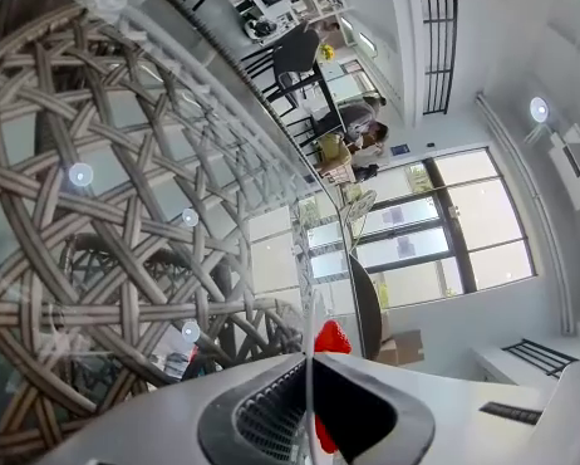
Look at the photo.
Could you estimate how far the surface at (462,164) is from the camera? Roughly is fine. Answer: 11 feet
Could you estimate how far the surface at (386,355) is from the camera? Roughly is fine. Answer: 8 feet
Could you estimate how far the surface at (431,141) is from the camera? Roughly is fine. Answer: 12 feet
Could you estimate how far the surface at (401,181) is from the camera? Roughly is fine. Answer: 13 feet
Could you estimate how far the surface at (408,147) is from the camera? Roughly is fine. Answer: 13 feet
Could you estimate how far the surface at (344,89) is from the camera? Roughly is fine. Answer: 16 feet
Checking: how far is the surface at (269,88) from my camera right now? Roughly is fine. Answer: 4 feet
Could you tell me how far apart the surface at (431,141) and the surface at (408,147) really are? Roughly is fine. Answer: 2 feet
